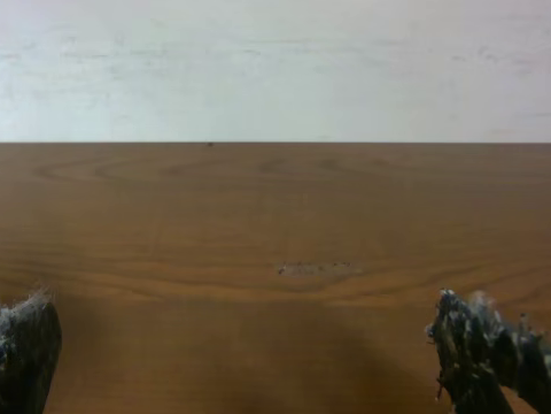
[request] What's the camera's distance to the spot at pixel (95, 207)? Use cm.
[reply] Close to 44.6cm.
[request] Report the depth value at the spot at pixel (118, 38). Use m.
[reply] 0.532m, roughly.
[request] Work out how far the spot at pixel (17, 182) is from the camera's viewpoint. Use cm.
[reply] About 49.3cm from the camera.
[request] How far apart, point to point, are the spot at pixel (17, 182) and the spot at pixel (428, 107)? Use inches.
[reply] Close to 24.6in.
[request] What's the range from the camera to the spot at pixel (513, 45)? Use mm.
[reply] It's roughly 561mm from the lens.
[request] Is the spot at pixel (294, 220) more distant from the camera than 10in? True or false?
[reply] True
